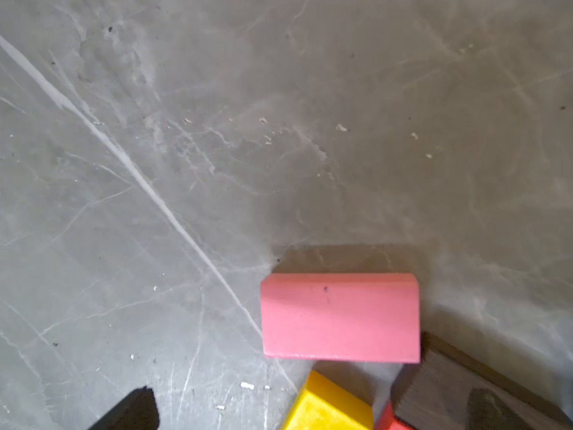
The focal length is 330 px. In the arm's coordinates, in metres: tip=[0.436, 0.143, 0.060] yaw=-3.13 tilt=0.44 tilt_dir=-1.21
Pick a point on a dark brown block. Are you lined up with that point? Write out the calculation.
Dark brown block: at (433, 397)
Where the gripper would land: (320, 351)
Gap right in the image ≈ 0.044 m
Gap up in the image ≈ -0.014 m
Image right, in the arm's axes = (cos(yaw), sin(yaw)) = (cos(-3.13), sin(-3.13)) = (-1.000, -0.012)
Image up, in the arm's axes = (-sin(yaw), cos(yaw)) = (0.012, -1.000)
Move = gap right × image right + gap up × image up = 0.044 × (-1.000, -0.012) + (-0.014) × (0.012, -1.000) = (-0.044, 0.013) m
New position = tip + move = (0.436, 0.143) + (-0.044, 0.013) = (0.392, 0.156) m
Distance to move = √((-0.044)² + 0.013²) = 0.046 m
Lined up (within 0.02 m)? 0.046 ≥ 0.02, so no
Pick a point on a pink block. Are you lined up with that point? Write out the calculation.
Pink block: at (341, 319)
Where the gripper would land: (320, 351)
Gap right in the image ≈ 0.008 m
Gap up in the image ≈ 0.013 m
Image right, in the arm's axes = (cos(yaw), sin(yaw)) = (cos(-3.13), sin(-3.13)) = (-1.000, -0.012)
Image up, in the arm's axes = (-sin(yaw), cos(yaw)) = (0.012, -1.000)
Move = gap right × image right + gap up × image up = 0.008 × (-1.000, -0.012) + 0.013 × (0.012, -1.000) = (-0.008, -0.013) m
New position = tip + move = (0.436, 0.143) + (-0.008, -0.013) = (0.428, 0.130) m
Distance to move = √((-0.008)² + (-0.013)²) = 0.015 m
Lined up (within 0.02 m)? 0.015 < 0.02, so yes
